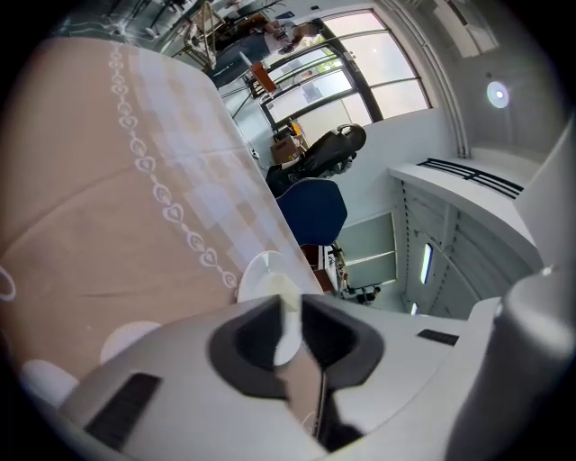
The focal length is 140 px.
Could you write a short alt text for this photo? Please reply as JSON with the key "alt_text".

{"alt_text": "Tilted fisheye view from a gripper over a table with a brown and white patterned tablecloth, in a bright room with large windows."}

Pick the farther one: the plate at x=256, y=275 or the point at x=414, y=200. Reply in plain English.

Of the plate at x=256, y=275 and the point at x=414, y=200, the more remote from the camera is the point at x=414, y=200.

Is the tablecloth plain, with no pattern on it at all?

No, it has checks and a chain of white heart-like shapes.

depth check: the point at x=401, y=194 vs the point at x=372, y=253, which is farther
Reply in plain English.

Of the point at x=401, y=194 and the point at x=372, y=253, the one with the larger depth is the point at x=372, y=253.

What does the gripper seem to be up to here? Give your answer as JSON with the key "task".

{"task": "Apparently picking up or placing a small pale object at a white plate on the table"}

